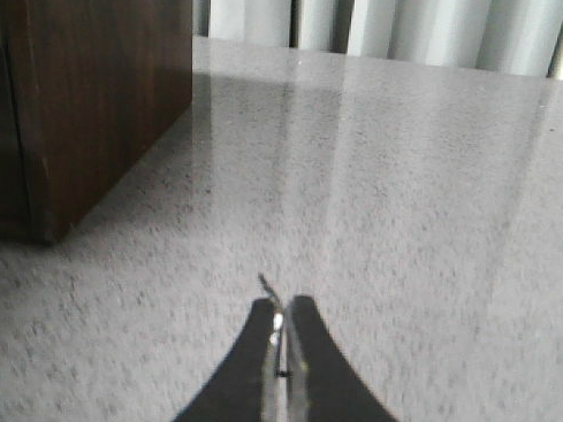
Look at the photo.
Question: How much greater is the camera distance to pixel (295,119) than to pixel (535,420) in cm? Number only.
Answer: 29

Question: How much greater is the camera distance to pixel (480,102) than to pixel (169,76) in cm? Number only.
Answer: 14

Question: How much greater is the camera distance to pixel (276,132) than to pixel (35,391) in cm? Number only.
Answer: 25

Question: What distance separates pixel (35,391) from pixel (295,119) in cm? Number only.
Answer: 35

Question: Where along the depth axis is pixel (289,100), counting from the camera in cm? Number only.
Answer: 56

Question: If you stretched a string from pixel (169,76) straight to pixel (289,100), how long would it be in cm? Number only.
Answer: 15

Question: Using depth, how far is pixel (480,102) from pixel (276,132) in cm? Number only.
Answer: 25

